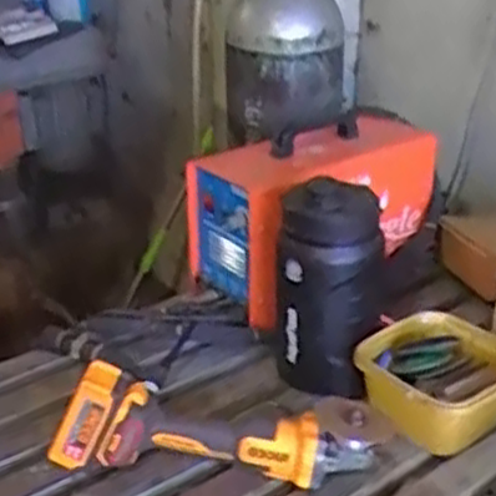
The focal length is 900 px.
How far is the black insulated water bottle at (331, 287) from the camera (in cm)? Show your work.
Endpoints: (330, 176), (330, 395)
Actual span ~ 28.1 cm
Apparent span = 395 - 176 = 219 px
Distance from the camera = focal length * actual span / apparent span = 900 * 28.1 / 219 = 115.5 cm
